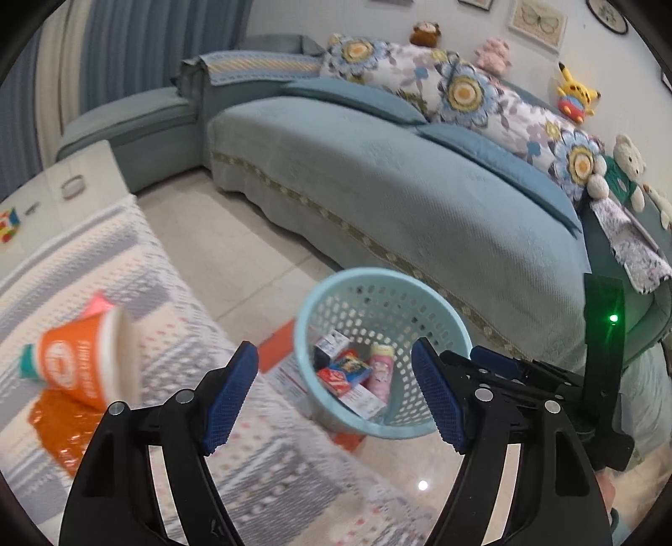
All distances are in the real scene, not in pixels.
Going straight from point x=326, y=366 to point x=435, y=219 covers 0.401 metres.
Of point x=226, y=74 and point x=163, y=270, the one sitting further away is point x=226, y=74.
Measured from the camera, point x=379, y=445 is 0.512 metres away.
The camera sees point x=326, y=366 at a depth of 0.453 metres.
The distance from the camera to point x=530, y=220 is 0.545 metres.
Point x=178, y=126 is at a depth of 0.888 metres.
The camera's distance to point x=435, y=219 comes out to 0.557 metres.
